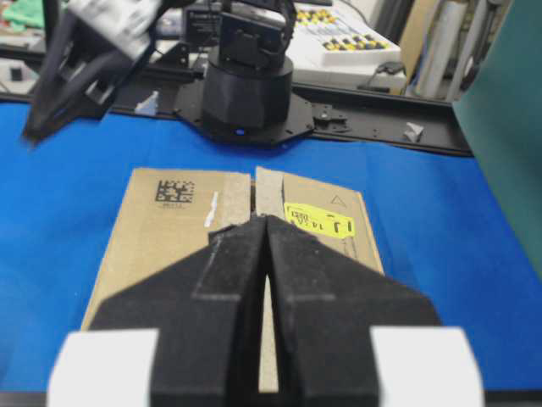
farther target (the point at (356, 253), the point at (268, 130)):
point at (268, 130)
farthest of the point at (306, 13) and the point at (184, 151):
point at (306, 13)
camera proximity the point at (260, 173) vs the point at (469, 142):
point at (260, 173)
